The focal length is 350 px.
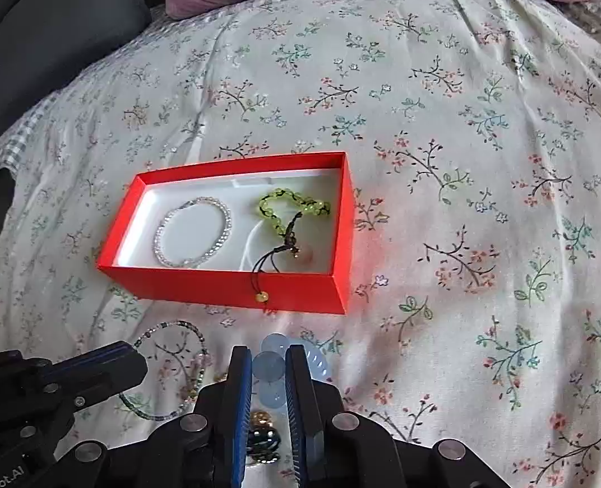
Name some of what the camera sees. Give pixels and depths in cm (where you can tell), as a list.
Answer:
- floral bed [521,166]: 23.7 cm
- red box [223,286]: 21.4 cm
- dark bead bracelet [179,373]

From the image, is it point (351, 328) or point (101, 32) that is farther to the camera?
point (101, 32)

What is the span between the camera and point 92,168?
0.398 meters

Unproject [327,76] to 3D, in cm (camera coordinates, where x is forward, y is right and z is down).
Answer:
(33.5, 3.1, -17.7)

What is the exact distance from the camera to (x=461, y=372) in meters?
0.180

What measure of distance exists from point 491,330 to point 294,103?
0.905 feet

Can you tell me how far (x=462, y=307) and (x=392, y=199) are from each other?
0.324 feet

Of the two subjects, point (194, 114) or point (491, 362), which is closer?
point (491, 362)

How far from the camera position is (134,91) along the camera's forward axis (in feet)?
1.395

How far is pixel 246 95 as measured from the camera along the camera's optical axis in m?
0.353

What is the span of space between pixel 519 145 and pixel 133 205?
1.094ft

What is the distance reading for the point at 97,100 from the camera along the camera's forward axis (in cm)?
47.6

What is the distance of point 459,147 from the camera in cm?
26.1

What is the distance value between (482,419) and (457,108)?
10.09 inches

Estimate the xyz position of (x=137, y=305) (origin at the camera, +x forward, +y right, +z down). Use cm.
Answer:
(26.8, -13.8, 5.1)

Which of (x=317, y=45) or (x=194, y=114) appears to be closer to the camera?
(x=317, y=45)

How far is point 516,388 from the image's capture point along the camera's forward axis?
16.4cm

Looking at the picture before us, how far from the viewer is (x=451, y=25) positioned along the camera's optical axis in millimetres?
310
